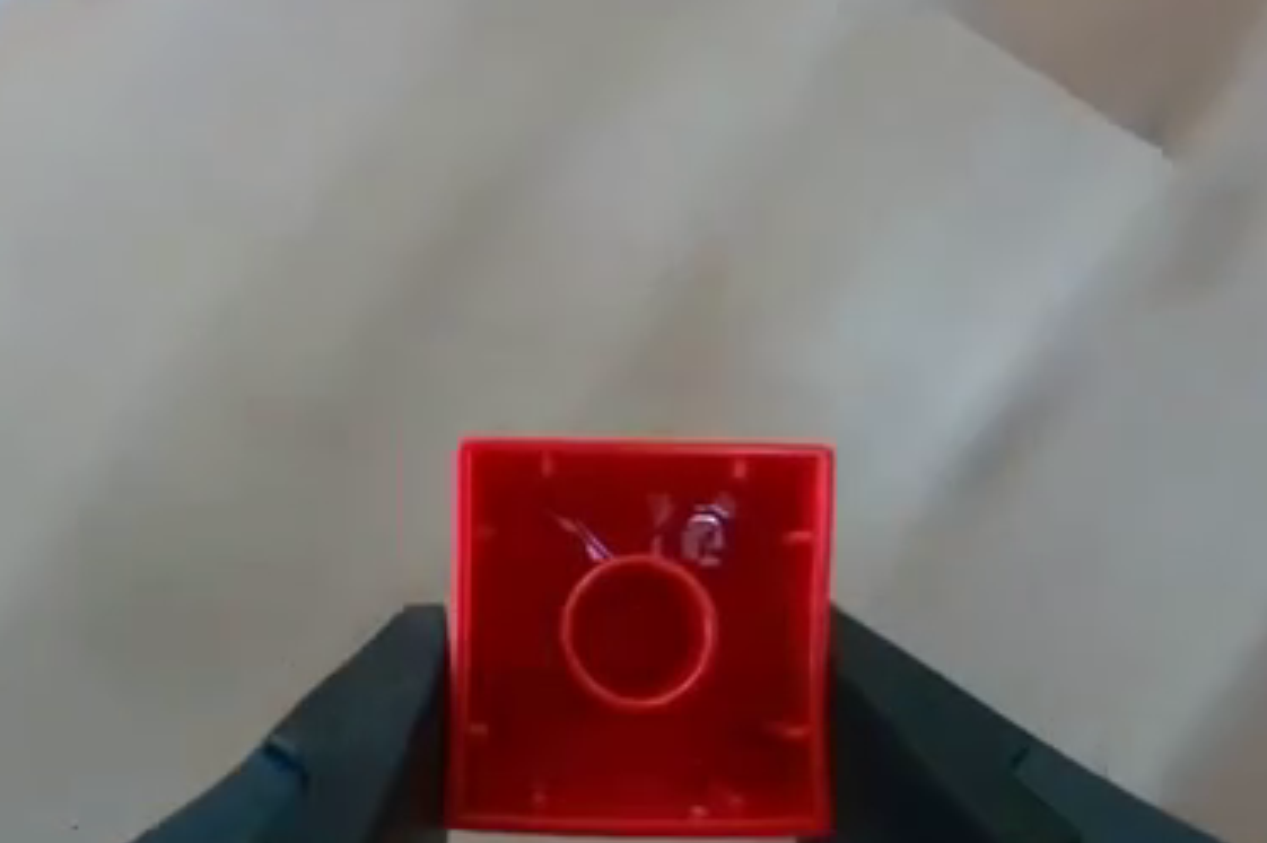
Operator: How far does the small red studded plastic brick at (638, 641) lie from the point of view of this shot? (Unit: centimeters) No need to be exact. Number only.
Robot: 9
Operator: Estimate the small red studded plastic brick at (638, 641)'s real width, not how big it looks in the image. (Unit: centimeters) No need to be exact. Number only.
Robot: 3
